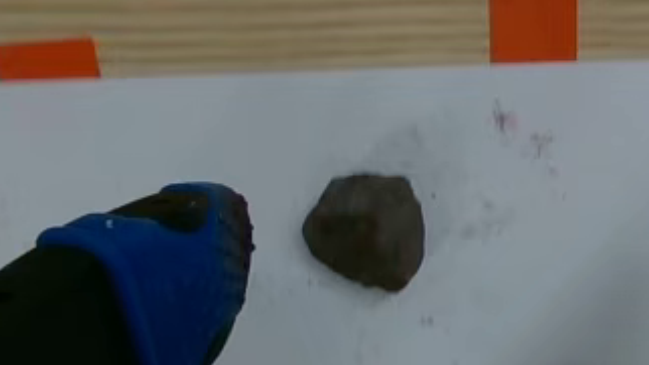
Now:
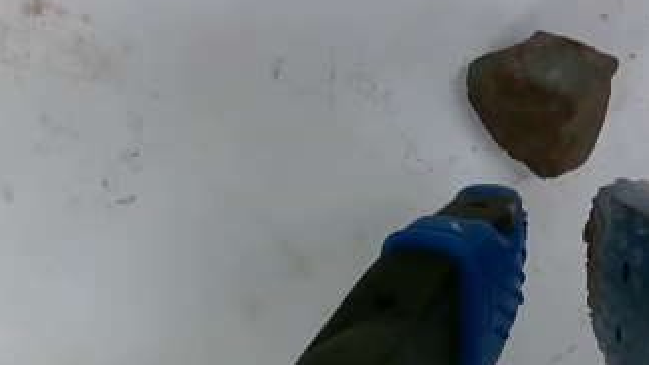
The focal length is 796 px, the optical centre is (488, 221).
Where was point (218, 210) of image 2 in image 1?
hidden
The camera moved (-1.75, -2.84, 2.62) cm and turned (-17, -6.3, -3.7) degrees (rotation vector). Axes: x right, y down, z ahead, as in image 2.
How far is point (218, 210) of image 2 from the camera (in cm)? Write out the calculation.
Match in image 1: hidden, so can't triangulate
Depth ≈ 15.6 cm
